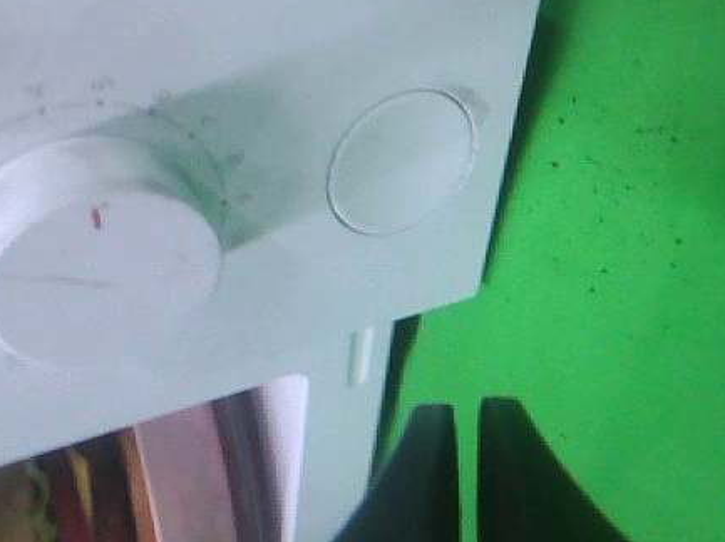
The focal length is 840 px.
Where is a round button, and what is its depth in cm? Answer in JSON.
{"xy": [399, 164], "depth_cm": 16.9}
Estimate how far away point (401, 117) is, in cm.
16.2
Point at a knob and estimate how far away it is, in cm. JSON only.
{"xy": [94, 251], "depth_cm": 12.8}
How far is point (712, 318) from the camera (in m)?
0.169
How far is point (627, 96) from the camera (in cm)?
17.6
